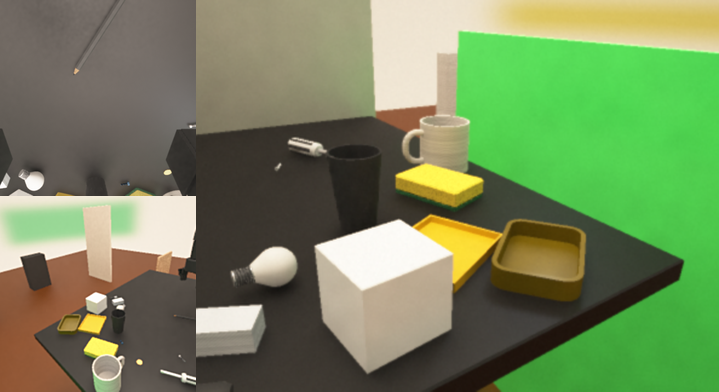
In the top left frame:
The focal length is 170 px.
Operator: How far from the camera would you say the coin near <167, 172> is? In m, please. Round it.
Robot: Around 0.42 meters.
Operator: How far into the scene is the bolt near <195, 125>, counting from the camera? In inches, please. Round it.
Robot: Estimated at 13 inches.
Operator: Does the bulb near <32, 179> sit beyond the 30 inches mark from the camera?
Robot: No
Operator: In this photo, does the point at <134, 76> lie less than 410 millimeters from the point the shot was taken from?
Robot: Yes
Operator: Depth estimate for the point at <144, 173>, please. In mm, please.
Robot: Depth: 418 millimeters.
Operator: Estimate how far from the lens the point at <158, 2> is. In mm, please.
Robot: Depth: 222 millimeters.
